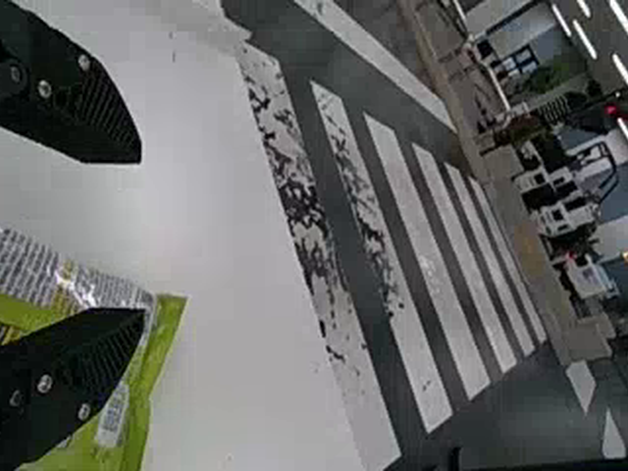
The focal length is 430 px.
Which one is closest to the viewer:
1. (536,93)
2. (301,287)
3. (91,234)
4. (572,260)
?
(91,234)

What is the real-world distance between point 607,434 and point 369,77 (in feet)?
18.966

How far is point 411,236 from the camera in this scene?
125.38 inches

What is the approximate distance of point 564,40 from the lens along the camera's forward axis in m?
12.849

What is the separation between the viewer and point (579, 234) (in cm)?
890.5

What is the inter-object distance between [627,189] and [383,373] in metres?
12.751

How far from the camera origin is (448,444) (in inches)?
93.73

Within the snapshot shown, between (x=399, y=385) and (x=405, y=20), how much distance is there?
20.481ft

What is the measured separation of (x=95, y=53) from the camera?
45.8 centimetres

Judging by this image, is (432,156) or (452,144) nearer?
(432,156)

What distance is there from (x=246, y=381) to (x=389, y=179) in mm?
2985

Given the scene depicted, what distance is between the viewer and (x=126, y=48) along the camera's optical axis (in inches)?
19.75

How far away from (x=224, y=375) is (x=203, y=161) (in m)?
0.262

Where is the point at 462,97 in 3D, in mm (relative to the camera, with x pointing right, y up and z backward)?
(2347, 2209, -6933)

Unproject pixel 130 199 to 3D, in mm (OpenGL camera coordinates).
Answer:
(-186, 37, -420)

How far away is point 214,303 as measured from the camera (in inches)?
17.88

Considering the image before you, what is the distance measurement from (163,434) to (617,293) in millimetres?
14098

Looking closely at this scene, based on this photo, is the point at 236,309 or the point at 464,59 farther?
the point at 464,59

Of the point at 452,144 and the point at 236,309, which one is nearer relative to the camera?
the point at 236,309

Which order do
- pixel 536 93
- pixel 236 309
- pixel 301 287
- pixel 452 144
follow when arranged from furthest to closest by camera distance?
pixel 536 93 > pixel 452 144 > pixel 301 287 > pixel 236 309

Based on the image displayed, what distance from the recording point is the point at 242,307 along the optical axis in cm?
48.4

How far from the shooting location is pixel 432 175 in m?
4.349

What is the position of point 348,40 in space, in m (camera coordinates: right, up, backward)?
(0.310, 1.800, -3.934)
